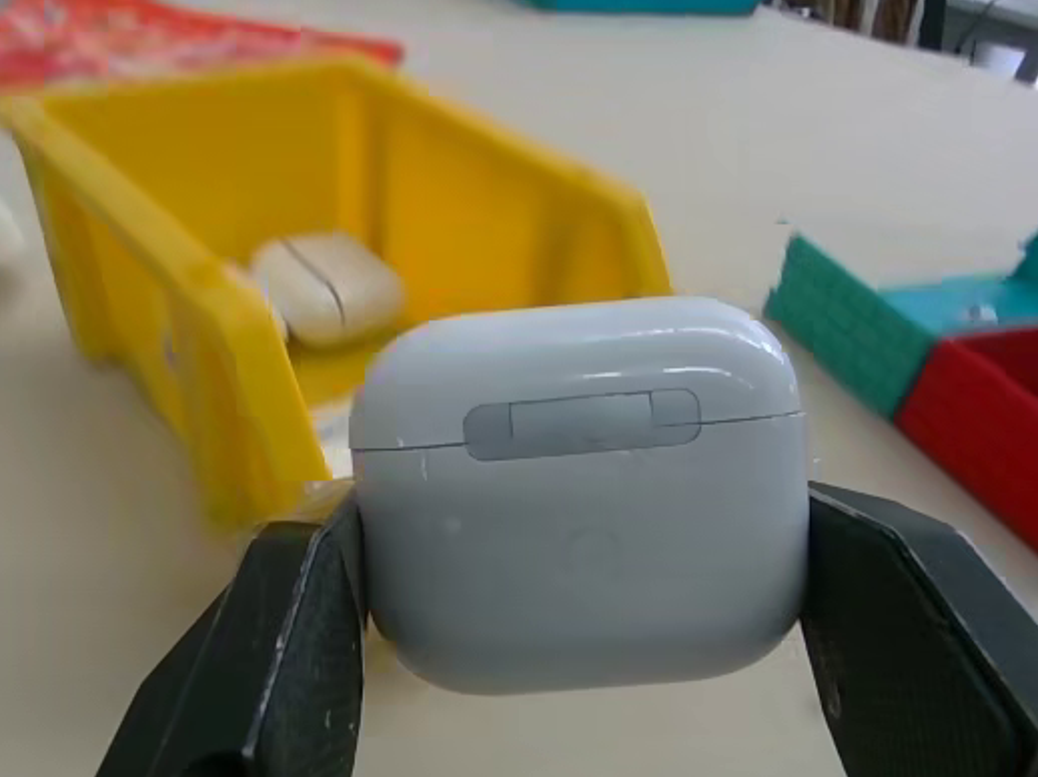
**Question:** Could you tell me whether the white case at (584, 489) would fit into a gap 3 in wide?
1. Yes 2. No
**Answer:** 1.

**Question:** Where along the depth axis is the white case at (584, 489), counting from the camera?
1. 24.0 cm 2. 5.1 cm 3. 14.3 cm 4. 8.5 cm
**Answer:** 4.

